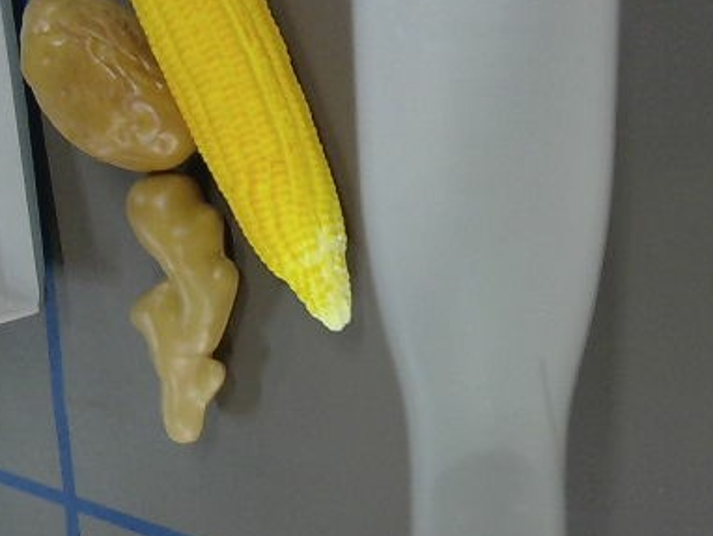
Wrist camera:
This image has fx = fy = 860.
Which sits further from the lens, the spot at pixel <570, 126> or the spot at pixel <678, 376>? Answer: the spot at pixel <678, 376>
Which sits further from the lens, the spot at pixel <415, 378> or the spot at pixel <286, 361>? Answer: the spot at pixel <286, 361>
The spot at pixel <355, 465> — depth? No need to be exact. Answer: approximately 406 millimeters
